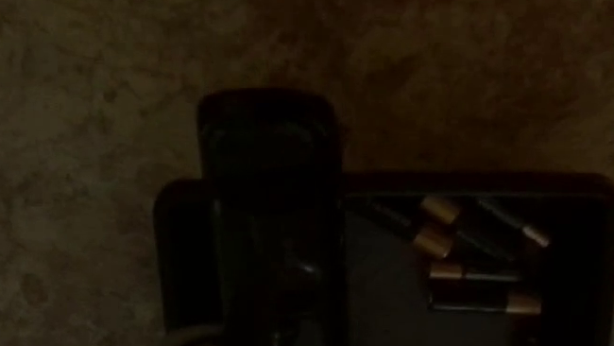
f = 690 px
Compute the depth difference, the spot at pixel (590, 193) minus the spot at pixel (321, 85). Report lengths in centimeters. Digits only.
-5.0
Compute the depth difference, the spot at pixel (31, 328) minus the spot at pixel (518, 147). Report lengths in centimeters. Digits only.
4.7
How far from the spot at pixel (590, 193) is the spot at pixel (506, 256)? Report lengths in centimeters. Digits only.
5.9
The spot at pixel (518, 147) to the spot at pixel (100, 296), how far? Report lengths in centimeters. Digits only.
20.3
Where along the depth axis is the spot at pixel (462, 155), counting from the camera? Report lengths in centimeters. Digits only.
29.3
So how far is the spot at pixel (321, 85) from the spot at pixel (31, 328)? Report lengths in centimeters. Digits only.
18.4
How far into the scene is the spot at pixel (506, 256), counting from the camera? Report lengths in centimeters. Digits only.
28.9
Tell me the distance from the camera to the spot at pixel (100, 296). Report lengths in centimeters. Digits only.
32.9
